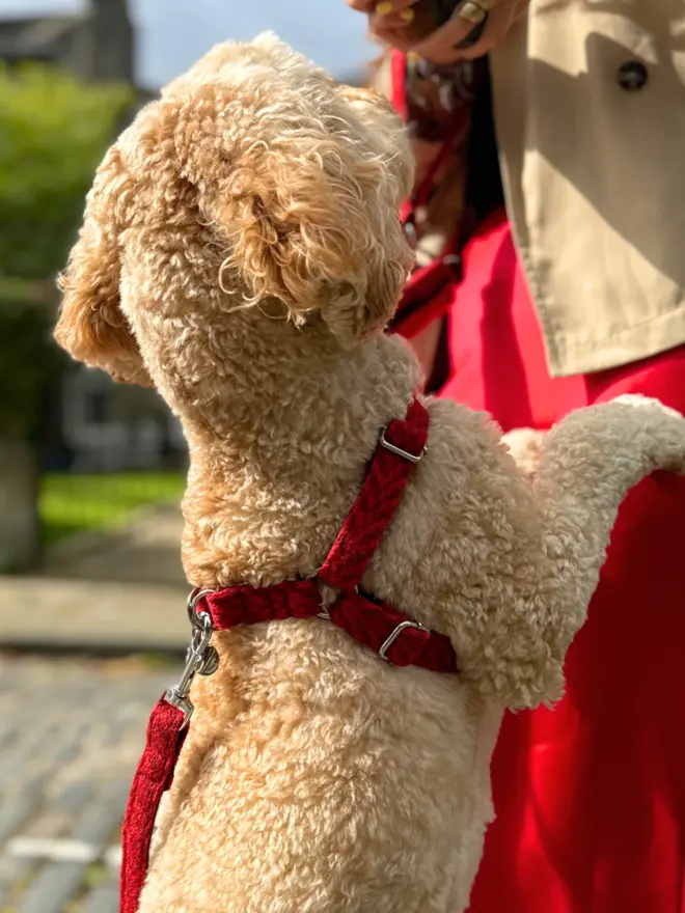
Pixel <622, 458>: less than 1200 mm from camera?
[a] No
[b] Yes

[b] Yes

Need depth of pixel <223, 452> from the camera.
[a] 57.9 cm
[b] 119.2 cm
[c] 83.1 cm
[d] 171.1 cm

[c] 83.1 cm

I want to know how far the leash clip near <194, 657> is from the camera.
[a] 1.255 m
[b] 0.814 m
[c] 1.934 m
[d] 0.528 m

[b] 0.814 m

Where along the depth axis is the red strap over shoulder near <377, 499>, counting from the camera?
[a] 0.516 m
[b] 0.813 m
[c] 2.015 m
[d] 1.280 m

[b] 0.813 m

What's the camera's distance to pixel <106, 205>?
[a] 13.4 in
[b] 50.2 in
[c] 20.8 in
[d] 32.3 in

[d] 32.3 in

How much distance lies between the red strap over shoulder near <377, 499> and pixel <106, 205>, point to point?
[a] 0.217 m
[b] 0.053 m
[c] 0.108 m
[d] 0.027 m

[a] 0.217 m

